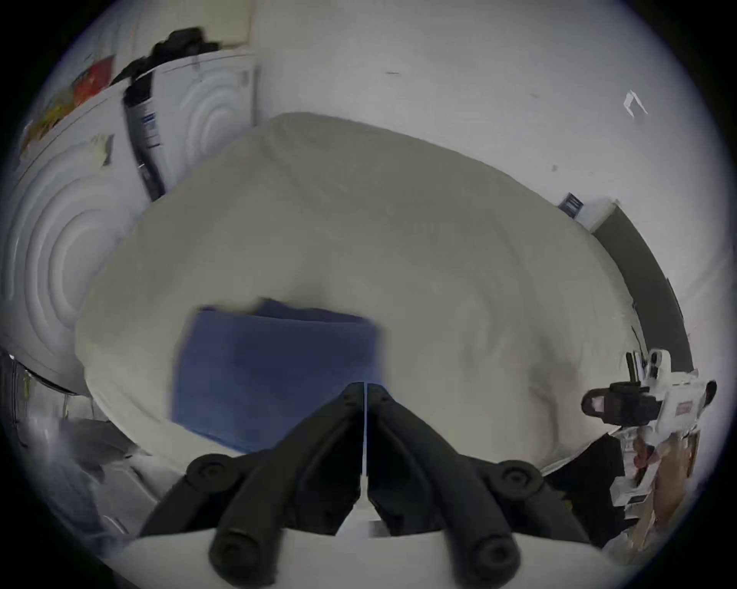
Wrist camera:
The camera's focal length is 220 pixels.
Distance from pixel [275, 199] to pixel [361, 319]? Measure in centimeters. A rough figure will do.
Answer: 29cm
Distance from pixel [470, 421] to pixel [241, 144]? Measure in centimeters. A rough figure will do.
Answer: 86cm
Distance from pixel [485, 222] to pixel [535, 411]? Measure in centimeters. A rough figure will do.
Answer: 44cm
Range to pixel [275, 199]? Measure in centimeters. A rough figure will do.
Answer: 37cm
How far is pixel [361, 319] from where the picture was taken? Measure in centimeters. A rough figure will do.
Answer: 28cm
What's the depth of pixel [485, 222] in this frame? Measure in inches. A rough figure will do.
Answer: 19in
